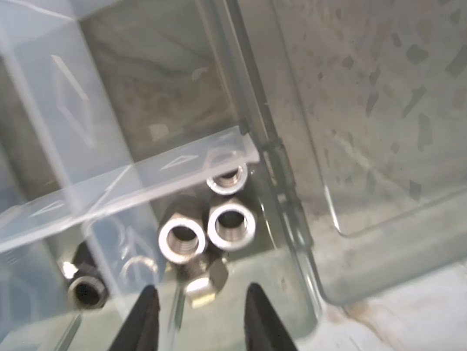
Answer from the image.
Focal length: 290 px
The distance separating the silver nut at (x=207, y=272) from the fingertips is 59mm.
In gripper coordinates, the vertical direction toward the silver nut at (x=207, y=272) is down.
